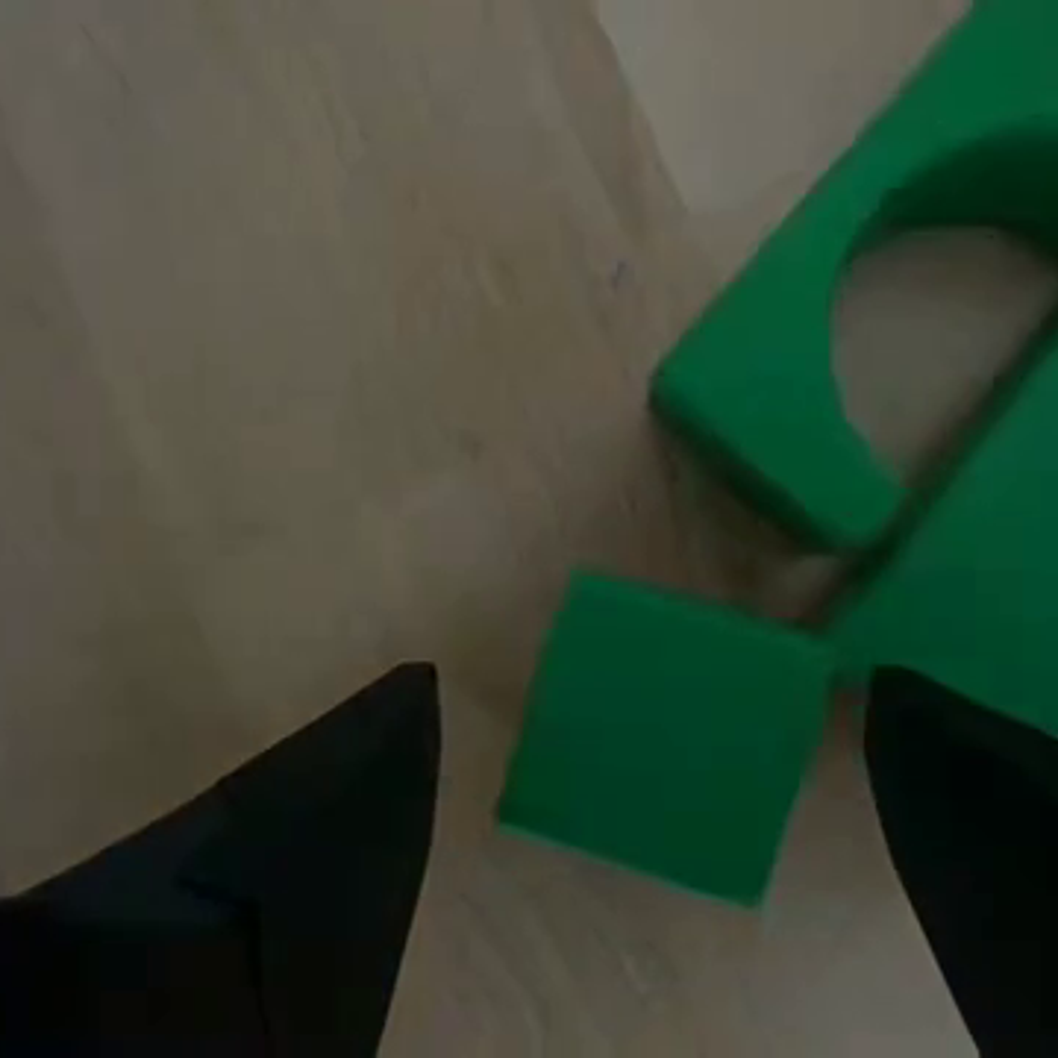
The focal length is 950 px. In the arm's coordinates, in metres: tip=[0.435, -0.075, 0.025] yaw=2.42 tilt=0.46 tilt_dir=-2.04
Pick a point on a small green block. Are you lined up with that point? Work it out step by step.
Small green block: at (656, 733)
Going straight down, the gripper lands at: (664, 703)
Gap right in the image ≈ -0.001 m
Gap up in the image ≈ -0.002 m
Image right, in the arm's axes = (cos(yaw), sin(yaw)) = (cos(2.42), sin(2.42)) = (-0.751, 0.661)
Image up, in the arm's axes = (-sin(yaw), cos(yaw)) = (-0.661, -0.751)
Move = gap right * image right + gap up * image up = -0.001 * (-0.751, 0.661) + (-0.002) * (-0.661, -0.751) = (0.002, 0.001) m
New position = tip + move = (0.435, -0.075) + (0.002, 0.001) = (0.437, -0.074) m
Distance to move = sqrt(0.002^2 + 0.001^2) = 0.002 m
Lined up (within 0.02 m)? 0.002 < 0.02, so yes
